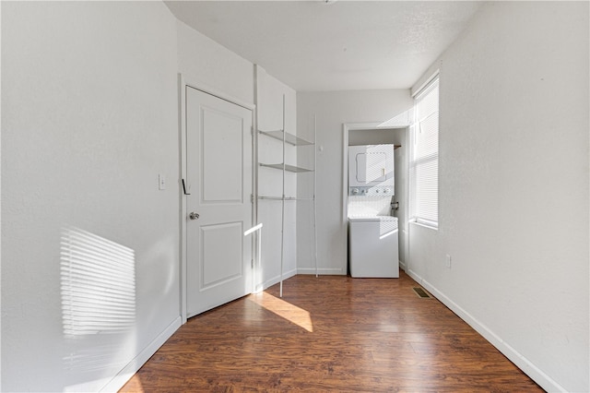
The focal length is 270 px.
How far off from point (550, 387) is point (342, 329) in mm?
1187

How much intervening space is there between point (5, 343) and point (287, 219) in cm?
268

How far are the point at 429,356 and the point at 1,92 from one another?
2.49m

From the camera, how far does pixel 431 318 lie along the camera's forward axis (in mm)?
2279

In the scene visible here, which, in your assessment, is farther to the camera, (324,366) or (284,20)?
(284,20)

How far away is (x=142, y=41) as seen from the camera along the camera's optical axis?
1.71m

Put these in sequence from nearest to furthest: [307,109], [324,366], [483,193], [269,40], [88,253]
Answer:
[88,253] < [324,366] < [483,193] < [269,40] < [307,109]

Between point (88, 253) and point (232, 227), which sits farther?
point (232, 227)

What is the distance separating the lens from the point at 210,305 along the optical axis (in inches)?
95.9

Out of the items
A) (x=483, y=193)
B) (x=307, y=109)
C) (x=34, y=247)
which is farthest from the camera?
(x=307, y=109)

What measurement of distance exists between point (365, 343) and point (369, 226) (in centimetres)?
175

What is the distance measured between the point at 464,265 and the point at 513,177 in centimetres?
89

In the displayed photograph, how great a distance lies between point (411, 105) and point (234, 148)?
7.83 ft

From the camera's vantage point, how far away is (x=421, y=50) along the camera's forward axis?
8.50 ft

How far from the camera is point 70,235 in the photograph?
1.21m

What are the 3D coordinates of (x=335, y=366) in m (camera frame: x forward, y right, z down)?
(1.65, 0.25, 1.04)

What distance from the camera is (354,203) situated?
12.5ft

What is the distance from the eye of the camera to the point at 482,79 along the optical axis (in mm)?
2006

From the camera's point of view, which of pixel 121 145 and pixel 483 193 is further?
pixel 483 193

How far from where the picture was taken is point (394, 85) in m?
3.40

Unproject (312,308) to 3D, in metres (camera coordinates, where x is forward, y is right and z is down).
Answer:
(2.51, 0.16, 1.04)

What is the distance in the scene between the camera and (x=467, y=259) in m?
2.19

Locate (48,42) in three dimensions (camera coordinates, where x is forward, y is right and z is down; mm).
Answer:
(1113, -1020, -635)
